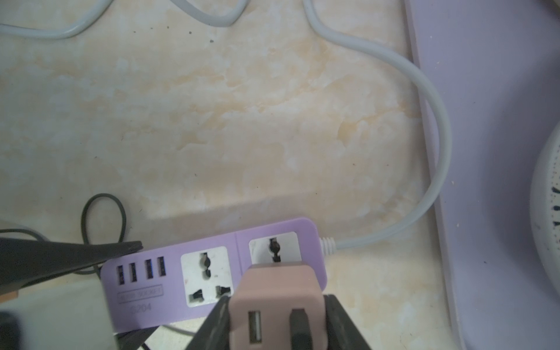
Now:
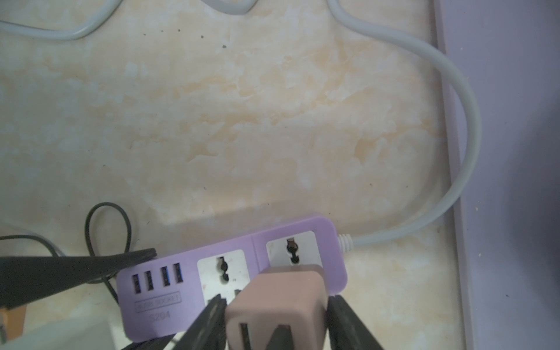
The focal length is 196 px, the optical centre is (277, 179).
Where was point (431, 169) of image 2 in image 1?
[409, 147]
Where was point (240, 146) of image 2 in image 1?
[229, 133]
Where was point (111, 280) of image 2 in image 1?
[101, 270]
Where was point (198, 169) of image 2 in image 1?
[188, 156]
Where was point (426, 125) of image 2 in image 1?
[403, 107]
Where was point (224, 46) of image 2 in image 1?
[211, 41]
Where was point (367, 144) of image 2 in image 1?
[349, 126]
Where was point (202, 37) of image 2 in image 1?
[190, 32]
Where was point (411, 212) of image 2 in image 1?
[392, 189]
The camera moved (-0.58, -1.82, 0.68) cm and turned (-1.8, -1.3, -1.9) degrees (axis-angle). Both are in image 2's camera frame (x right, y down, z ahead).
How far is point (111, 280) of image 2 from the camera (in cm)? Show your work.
Same point in image 1: (101, 270)
Lens distortion: small, but non-square pixels can throw off triangulation
Estimated depth ≈ 16.5 cm
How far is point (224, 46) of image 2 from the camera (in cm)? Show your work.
Same point in image 1: (211, 41)
Lens distortion: small, but non-square pixels can throw off triangulation
Estimated depth ≈ 17.1 cm
